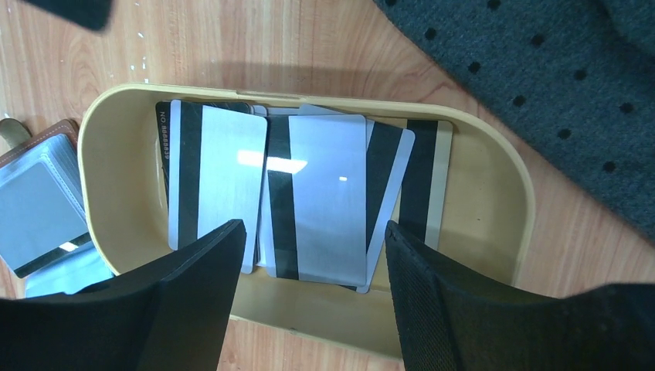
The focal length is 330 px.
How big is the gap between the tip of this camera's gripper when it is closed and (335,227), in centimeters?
1.8

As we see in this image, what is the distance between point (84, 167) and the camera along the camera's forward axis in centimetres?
15.3

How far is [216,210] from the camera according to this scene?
17.6 centimetres

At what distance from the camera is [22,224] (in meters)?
0.21

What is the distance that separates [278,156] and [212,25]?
0.242ft

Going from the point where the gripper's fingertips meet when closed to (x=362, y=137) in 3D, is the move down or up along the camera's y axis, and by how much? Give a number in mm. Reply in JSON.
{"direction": "up", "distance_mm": 40}

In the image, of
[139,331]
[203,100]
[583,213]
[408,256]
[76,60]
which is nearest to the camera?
[139,331]

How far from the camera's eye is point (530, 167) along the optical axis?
0.14 metres

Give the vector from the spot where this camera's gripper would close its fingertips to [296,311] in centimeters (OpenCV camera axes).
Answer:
(-0.8, 4.1, 0.7)

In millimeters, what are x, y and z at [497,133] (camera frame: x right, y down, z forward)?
(54, -16, 104)

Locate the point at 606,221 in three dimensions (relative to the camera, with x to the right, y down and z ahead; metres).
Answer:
(0.120, 0.016, 0.140)

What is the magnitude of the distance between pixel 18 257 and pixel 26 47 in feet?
0.45

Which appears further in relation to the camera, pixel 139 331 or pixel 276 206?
pixel 276 206

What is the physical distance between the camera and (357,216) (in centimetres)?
15.9

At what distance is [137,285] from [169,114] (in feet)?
0.38

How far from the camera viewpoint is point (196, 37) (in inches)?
6.62

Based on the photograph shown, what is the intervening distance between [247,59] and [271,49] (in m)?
0.01

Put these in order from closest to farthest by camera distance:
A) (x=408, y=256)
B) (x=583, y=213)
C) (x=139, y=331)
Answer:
(x=139, y=331) < (x=408, y=256) < (x=583, y=213)

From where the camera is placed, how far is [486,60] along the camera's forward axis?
126 mm

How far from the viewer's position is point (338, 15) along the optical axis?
0.485 feet

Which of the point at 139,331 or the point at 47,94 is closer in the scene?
the point at 139,331

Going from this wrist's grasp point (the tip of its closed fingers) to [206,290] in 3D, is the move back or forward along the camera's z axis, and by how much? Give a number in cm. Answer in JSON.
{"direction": "back", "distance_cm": 4.6}

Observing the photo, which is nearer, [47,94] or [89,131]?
[89,131]

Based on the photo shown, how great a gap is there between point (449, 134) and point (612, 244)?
3.36 inches

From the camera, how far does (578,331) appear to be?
39mm

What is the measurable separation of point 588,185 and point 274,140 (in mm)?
133

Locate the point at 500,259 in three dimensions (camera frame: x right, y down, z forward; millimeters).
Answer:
(70, 30, 132)
